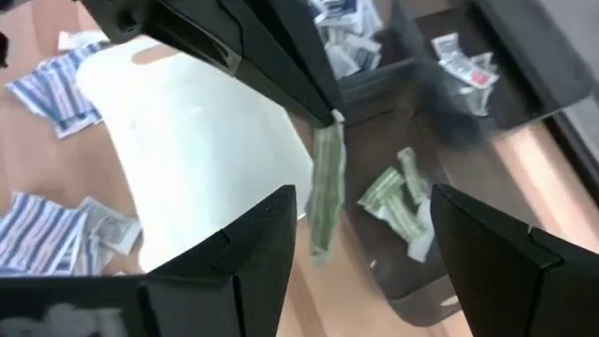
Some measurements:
Tell me the actual length of the white packet seen at [360, 48]. (in metres) Roughly is fine. Answer: 0.04 m.
What does the white packet seen at [360, 48] measure across? (in metres) Roughly is fine. Answer: 0.03 m.
Checking: how far is the white packet seen at [360, 48] from my camera right now? (in metres) Roughly is fine. Answer: 0.38 m.
